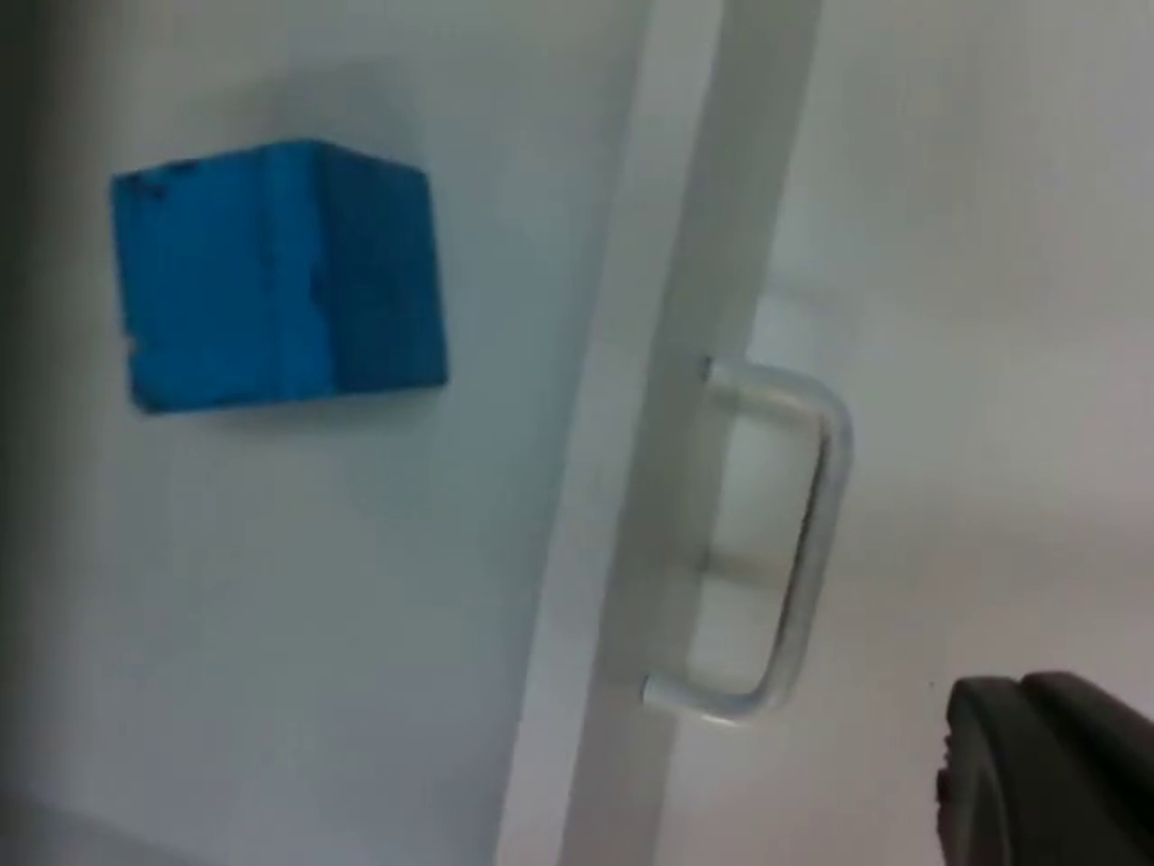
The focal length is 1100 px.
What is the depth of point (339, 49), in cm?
29.2
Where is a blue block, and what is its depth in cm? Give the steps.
Location: (278, 262)
Opposite edges: (265, 147), (291, 400)
Span in pixels = √((291 - 265)² + (400 - 147)²) = 254 px
Actual span ≈ 5.2 cm
Distance = focal length · actual span / span in pixels = 1100 · 5.2 / 254 = 22.5 cm
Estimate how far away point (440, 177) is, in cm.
28.4
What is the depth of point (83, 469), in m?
0.307
